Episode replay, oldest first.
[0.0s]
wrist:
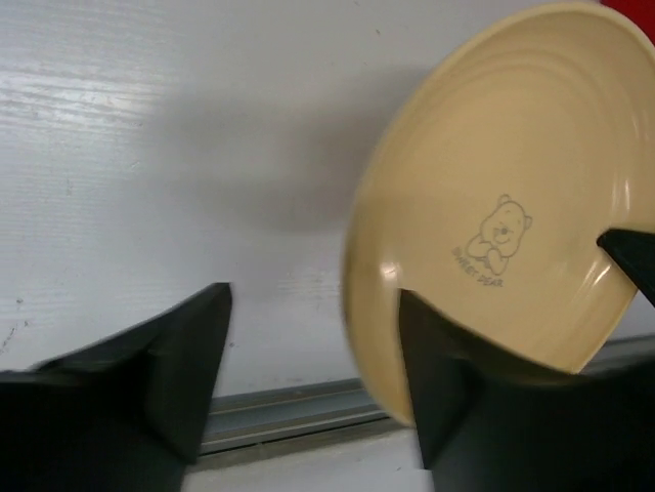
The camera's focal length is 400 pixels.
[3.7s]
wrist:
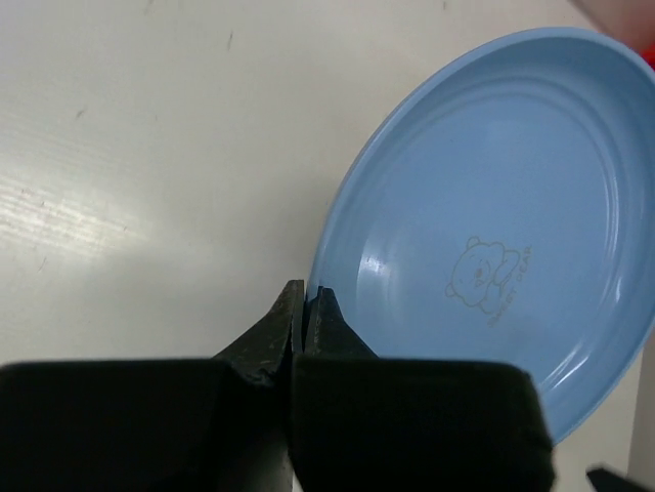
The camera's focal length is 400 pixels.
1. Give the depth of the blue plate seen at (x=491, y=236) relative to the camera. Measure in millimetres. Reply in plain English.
The distance between the lens and the blue plate seen at (x=491, y=236) is 180 millimetres.
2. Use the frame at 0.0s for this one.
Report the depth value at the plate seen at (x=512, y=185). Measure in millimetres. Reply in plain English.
From where the picture was taken, the plate seen at (x=512, y=185) is about 195 millimetres away.
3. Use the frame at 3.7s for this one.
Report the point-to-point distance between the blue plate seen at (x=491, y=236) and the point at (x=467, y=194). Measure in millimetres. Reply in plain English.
A straight line from the blue plate seen at (x=491, y=236) to the point at (x=467, y=194) would be 26 millimetres long.
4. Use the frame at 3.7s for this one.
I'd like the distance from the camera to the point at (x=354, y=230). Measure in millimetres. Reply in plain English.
Along the camera's viewing axis, the point at (x=354, y=230) is 151 millimetres out.
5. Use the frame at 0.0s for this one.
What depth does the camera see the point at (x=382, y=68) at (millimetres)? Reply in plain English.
The point at (x=382, y=68) lies at roughly 290 millimetres from the camera.
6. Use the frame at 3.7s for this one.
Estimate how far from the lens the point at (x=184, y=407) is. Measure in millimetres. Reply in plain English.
Measured from the camera, the point at (x=184, y=407) is 32 millimetres away.
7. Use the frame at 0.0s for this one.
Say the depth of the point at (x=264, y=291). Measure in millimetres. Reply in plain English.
The camera is separated from the point at (x=264, y=291) by 304 millimetres.
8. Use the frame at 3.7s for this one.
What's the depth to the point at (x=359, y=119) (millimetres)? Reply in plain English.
From the lens, the point at (x=359, y=119) is about 400 millimetres away.
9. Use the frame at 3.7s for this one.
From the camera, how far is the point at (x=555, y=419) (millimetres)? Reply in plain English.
From where the picture was taken, the point at (x=555, y=419) is about 212 millimetres away.
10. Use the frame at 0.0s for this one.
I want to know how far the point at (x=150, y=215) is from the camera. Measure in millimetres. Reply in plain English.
Looking through the camera, the point at (x=150, y=215) is about 260 millimetres away.
